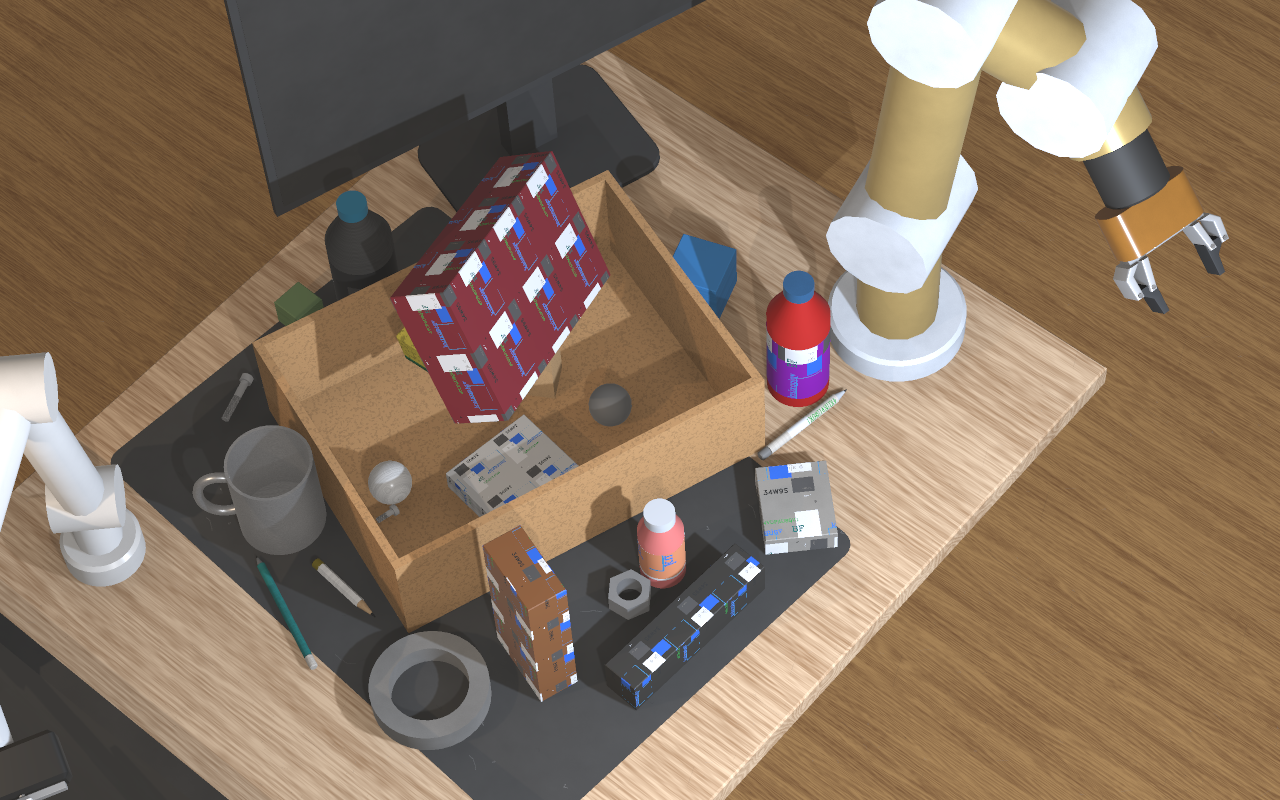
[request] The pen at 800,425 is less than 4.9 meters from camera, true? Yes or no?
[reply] yes
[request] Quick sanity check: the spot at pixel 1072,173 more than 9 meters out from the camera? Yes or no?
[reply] no
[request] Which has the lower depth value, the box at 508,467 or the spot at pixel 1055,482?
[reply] the box at 508,467
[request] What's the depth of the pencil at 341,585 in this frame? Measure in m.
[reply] approx. 2.86 meters
